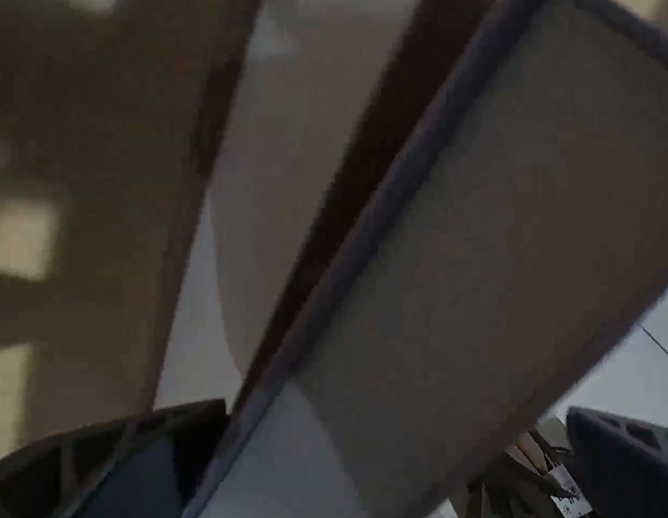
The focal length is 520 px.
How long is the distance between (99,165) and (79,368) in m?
0.067

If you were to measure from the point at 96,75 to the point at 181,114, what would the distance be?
2.0cm

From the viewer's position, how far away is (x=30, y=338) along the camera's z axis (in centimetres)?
12.6

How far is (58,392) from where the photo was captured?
14.7cm

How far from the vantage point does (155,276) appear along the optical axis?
137 mm

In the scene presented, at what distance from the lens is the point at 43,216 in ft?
0.343

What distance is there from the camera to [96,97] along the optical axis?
94 millimetres

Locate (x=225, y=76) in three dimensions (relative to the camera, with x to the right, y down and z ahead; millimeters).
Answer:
(-22, -37, 106)

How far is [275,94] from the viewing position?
0.320ft

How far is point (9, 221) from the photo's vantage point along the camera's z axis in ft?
0.329

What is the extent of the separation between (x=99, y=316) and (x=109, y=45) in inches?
2.86

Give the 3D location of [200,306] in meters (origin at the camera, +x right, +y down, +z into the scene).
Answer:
(-0.034, 0.012, 0.135)

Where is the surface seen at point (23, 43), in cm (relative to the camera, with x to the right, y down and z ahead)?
(-4.9, -3.4, 7.9)

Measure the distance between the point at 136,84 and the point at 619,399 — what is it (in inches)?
80.60

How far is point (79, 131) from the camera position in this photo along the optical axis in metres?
0.097

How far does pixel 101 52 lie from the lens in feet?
0.290
